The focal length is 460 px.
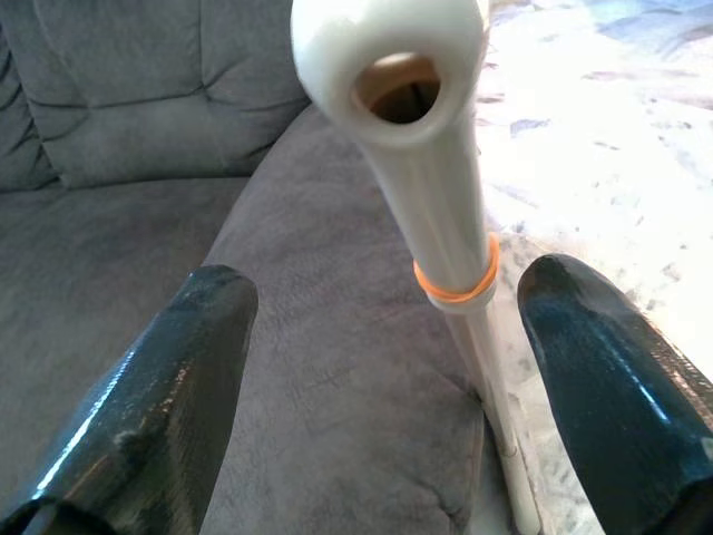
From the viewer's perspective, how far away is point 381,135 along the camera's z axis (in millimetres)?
62

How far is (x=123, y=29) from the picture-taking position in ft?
2.190

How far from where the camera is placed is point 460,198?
77 mm

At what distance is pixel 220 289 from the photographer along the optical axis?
87mm

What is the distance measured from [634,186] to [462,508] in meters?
1.197

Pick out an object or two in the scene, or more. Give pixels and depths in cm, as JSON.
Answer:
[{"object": "brush handle", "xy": [446, 191], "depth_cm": 7.3}]

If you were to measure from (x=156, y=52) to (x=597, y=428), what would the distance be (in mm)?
759

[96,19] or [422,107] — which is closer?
[422,107]

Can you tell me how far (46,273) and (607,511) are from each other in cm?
69.2

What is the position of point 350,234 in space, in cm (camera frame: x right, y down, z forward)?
(-0.7, -2.3, 35.2)

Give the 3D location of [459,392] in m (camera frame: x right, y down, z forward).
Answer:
(0.057, 0.073, 0.258)

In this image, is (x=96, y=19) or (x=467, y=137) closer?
(x=467, y=137)

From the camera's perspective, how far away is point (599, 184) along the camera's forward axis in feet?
3.963

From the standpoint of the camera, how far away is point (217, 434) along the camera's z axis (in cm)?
7.4

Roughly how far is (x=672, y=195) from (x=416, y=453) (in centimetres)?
119.2

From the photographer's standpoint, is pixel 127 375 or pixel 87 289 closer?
pixel 127 375

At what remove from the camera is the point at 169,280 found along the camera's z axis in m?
0.530

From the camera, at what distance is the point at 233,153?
694 mm
